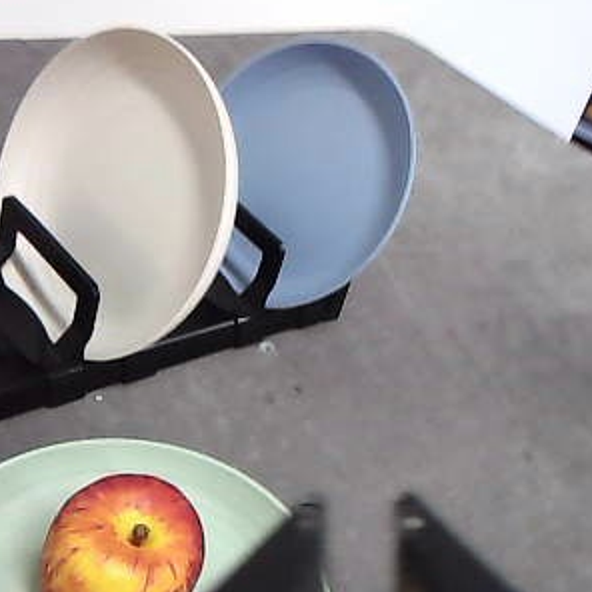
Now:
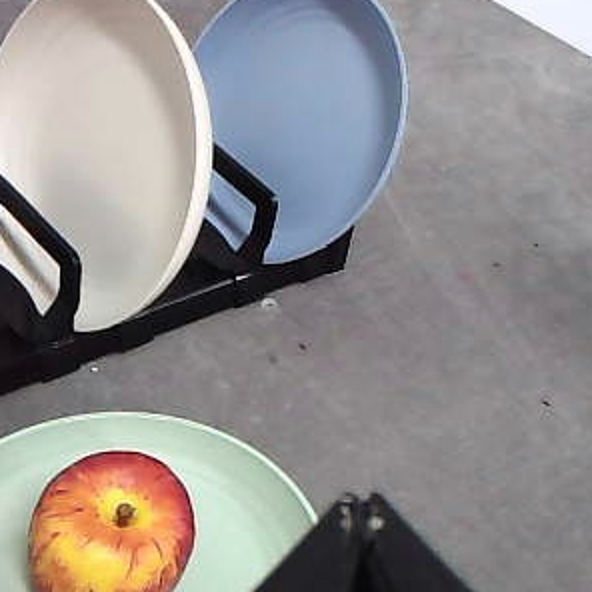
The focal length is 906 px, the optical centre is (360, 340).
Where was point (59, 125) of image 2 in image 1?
[81, 162]
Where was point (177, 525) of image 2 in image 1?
[190, 547]
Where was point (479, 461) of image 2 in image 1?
[465, 508]
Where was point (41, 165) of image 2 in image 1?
[62, 199]
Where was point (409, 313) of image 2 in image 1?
[399, 364]
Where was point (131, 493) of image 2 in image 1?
[146, 514]
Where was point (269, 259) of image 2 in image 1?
[271, 304]
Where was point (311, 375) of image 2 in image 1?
[307, 417]
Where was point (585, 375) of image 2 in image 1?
[564, 434]
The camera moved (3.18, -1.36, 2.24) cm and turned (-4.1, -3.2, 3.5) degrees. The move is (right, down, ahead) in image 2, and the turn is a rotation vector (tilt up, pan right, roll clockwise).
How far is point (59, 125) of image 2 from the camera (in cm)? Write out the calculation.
Match in image 1: (81, 162)
Lens distortion: small
Without the rotation = (81, 162) rotated by (4.1, 3.2, -3.5) degrees = (119, 113)
Disparity in x = 119 − 59 = 60 px
Pixels from centre = 119 − 360 = -241 px
Depth = (focal length × move right − pixels from centre × move ahead) ÷ disparity = (906 × 3.18 − (-241) × 2.24) ÷ 60 = (2881.08 − (-539.84)) ÷ 60 = 3420.92 ÷ 60 = 57.0 cm
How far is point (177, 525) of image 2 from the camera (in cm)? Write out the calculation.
Match in image 1: (190, 547)
Lens distortion: small
Without the rotation = (190, 547) rotated by (4.1, 3.2, -3.5) degrees = (255, 487)
Disparity in x = 255 − 177 = 78 px
Pixels from centre = 255 − 360 = -105 px
Depth = (focal length × move right − pixels from centre × move ahead) ÷ disparity = (906 × 3.18 − (-105) × 2.24) ÷ 78 = (2881.08 − (-235.2)) ÷ 78 = 3116.28 ÷ 78 = 40.0 cm
